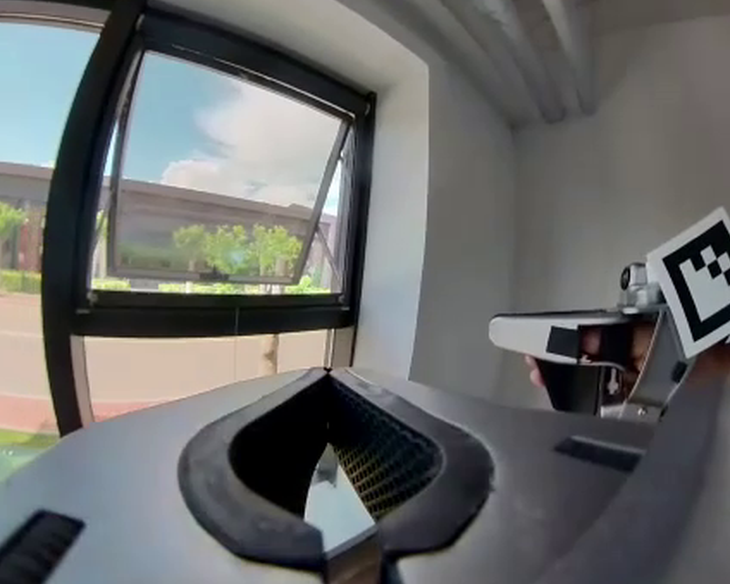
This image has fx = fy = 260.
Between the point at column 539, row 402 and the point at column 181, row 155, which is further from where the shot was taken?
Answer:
Of the two, the point at column 181, row 155 and the point at column 539, row 402, the farther is the point at column 539, row 402.
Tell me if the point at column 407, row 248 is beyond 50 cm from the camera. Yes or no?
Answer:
yes
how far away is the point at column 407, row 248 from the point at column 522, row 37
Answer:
The estimated distance from the point at column 407, row 248 to the point at column 522, row 37 is 95.9 cm.
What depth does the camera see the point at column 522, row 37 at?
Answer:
The point at column 522, row 37 lies at roughly 64.2 cm from the camera.
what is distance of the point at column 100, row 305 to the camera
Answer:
The distance from the camera to the point at column 100, row 305 is 44.6 cm.
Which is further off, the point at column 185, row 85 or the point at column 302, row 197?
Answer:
Of the point at column 185, row 85 and the point at column 302, row 197, the camera is farther from the point at column 302, row 197.
